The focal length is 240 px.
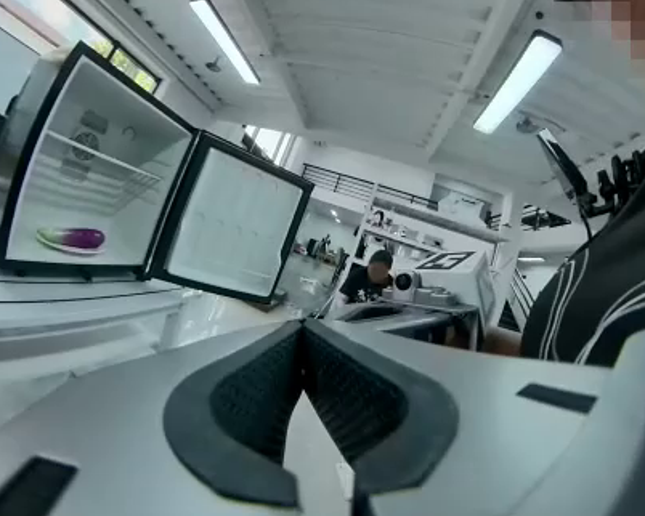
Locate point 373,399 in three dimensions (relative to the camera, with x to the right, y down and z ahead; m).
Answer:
(0.017, 0.047, 0.078)

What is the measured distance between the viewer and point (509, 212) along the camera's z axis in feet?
9.984

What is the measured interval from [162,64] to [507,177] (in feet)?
17.896

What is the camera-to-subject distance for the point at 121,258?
54.7 cm

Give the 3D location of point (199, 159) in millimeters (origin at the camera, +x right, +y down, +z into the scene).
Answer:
(-352, -273, 598)

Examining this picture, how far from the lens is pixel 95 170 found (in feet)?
1.670

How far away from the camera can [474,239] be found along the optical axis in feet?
9.800

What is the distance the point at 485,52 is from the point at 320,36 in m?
1.481

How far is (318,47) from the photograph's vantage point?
1847 millimetres

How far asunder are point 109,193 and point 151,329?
476mm

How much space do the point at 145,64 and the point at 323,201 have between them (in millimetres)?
3631

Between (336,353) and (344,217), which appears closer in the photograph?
(336,353)

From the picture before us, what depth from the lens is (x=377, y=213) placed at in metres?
3.067

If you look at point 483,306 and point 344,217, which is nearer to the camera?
point 483,306

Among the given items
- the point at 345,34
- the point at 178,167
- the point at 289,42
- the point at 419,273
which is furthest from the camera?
the point at 289,42

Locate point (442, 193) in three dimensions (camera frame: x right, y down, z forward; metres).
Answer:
(1.994, -1.000, 3.735)

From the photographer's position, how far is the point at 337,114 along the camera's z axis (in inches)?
123.01

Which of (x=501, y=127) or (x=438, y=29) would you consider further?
(x=501, y=127)

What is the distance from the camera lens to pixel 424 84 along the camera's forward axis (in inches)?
76.79

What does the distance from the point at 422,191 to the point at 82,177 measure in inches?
160.20

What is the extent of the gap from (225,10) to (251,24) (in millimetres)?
412

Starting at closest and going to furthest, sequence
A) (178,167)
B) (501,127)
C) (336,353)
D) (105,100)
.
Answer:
(336,353)
(105,100)
(178,167)
(501,127)

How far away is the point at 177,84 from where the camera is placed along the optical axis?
2.723 m
